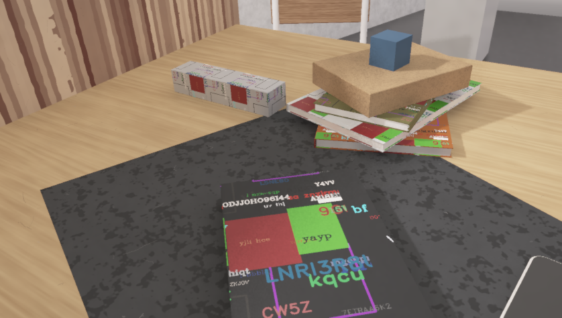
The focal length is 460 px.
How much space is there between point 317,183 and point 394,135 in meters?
0.14

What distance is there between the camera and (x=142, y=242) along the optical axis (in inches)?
17.76

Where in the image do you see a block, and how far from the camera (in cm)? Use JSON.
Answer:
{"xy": [390, 50], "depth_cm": 60.1}

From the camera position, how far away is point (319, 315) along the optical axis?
338mm

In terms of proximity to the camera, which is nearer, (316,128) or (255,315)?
(255,315)

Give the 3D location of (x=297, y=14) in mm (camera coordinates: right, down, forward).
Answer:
(73, -622, 1991)

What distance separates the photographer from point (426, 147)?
55.9 centimetres

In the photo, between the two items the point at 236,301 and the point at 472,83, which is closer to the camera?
the point at 236,301

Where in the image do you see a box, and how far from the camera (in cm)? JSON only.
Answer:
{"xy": [389, 85], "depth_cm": 57.3}

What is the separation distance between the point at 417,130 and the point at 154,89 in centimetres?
43.2

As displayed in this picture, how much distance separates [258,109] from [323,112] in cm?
10.5

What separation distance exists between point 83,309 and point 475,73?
67.7 centimetres

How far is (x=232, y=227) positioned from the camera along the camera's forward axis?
0.42 metres

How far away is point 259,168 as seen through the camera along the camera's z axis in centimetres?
55.3

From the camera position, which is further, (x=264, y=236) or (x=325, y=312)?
(x=264, y=236)

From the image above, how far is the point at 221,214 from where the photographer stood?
482 millimetres

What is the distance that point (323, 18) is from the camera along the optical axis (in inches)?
78.53

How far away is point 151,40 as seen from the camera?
2.858 feet

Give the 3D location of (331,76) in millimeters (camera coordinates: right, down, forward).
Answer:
(67, -110, 621)
